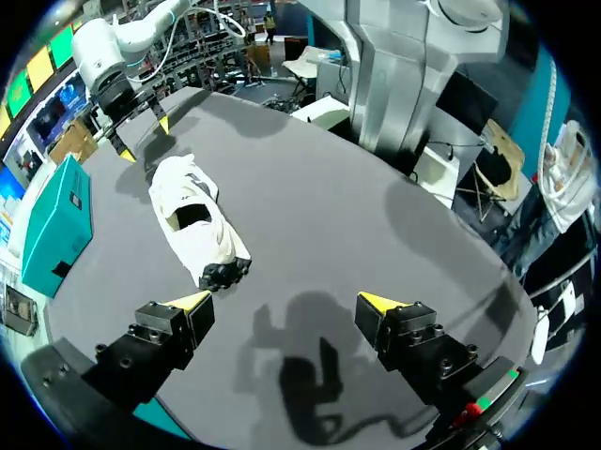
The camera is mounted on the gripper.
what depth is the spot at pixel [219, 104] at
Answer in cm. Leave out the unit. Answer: 55.2
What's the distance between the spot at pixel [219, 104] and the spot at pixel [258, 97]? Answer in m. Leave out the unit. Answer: 1.903
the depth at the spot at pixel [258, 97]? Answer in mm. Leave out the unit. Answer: 2062
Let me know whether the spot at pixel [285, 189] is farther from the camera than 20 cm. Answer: yes
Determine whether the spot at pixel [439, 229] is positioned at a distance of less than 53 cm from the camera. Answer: yes
